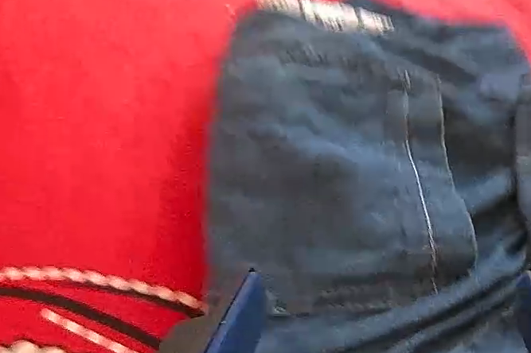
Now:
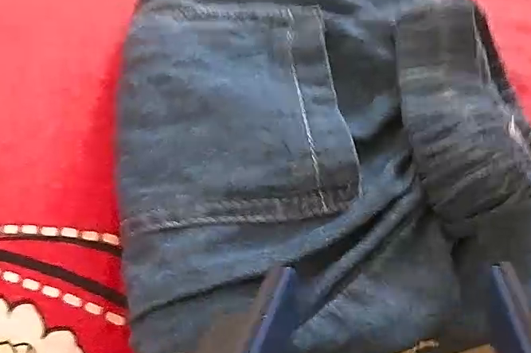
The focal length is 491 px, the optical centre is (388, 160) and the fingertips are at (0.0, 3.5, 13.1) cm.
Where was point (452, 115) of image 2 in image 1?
out of view
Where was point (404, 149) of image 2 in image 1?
[516, 231]
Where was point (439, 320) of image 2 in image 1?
out of view
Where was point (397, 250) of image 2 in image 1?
[498, 326]
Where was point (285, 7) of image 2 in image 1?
[401, 66]
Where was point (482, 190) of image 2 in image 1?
out of view
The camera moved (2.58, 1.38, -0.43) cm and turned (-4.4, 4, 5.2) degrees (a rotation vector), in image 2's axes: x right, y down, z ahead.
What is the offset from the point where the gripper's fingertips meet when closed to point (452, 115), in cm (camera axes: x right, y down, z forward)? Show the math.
Match in image 1: out of view, so can't triangulate
Estimated depth ≈ 16.2 cm
Right of the camera = (x − centre x) × depth / focal length = (452 − 388) × 16.2 / 491 = 2.1 cm
Down from the camera = (y − centre y) × depth / focal length = (115 − 160) × 16.2 / 491 = -1.5 cm
Offset = (right, down, depth) − fingertips = (2.1, -1.5, 16.2) − (0.0, 3.5, 13.1) = (2.1, -5.0, 3.1) cm
Would the fingertips close on that exact spot? no
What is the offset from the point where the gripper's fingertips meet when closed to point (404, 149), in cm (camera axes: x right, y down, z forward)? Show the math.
Match in image 1: (516, 231)
Lens distortion: small
Corrected for the turn = (516, 231) rotated by (4.4, -4, -5.2) degrees = (483, 182)
Parallax in x = 483 − 404 = 79 px
Pixels from centre = 483 − 388 = 95 px
Depth = (focal length × move right − pixels from centre × move ahead) / parallax = (491 × 2.58 − 95 × (-0.43)) / 79 = (1266.78 − (-40.85)) / 79 = 1307.63 / 79 = 16.6 cm
Right of the camera = (x − centre x) × depth / focal length = (404 − 388) × 16.6 / 491 = 0.5 cm
Down from the camera = (y − centre y) × depth / focal length = (149 − 160) × 16.6 / 491 = -0.4 cm
Offset = (right, down, depth) − fingertips = (0.5, -0.4, 16.6) − (0.0, 3.5, 13.1) = (0.5, -3.9, 3.5) cm
Would the fingertips close on that exact spot? no
